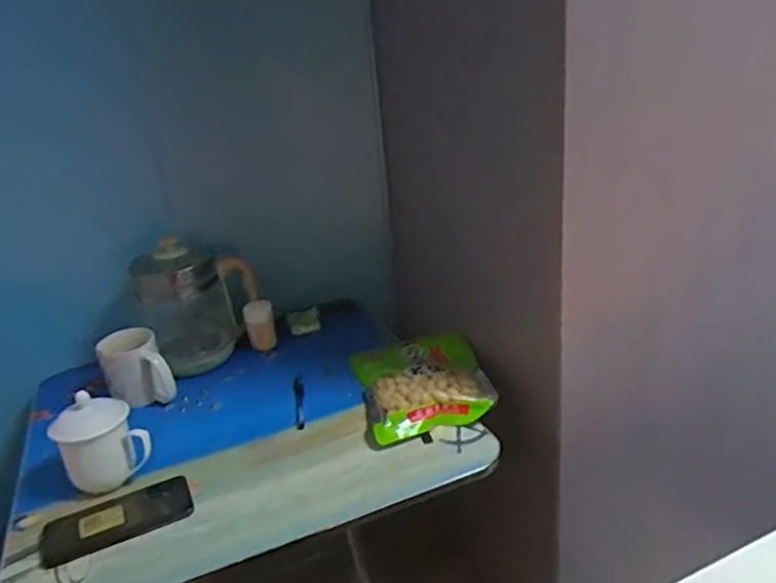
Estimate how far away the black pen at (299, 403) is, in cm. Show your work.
Edge pixels: (298, 376), (299, 430)
Physical size parallel to the image plane ~ 7.9 cm
Size in the image = sqrt((299 - 298)**2 + (430 - 376)**2) = 54 px
Focal length ~ 630 px
Distance = focal length * physical size / size in the image = 630 * 7.9 / 54 = 92.2 cm
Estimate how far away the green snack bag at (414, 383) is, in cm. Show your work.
Edge pixels: (368, 426), (496, 392)
Physical size parallel to the image plane ~ 19.5 cm
Size in the image = sqrt((496 - 368)**2 + (426 - 392)**2) = 132 px
Distance = focal length * physical size / size in the image = 630 * 19.5 / 132 = 93.1 cm
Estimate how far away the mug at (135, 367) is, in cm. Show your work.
Edge pixels: (122, 329), (149, 405)
Physical size parallel to the image plane ~ 12.0 cm
Size in the image = sqrt((149 - 122)**2 + (405 - 329)**2) = 81 px
Distance = focal length * physical size / size in the image = 630 * 12.0 / 81 = 93.3 cm
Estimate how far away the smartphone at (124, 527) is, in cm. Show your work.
Edge pixels: (38, 551), (190, 492)
Physical size parallel to the image plane ~ 18.9 cm
Size in the image = sqrt((190 - 38)**2 + (551 - 492)**2) = 163 px
Distance = focal length * physical size / size in the image = 630 * 18.9 / 163 = 73.0 cm
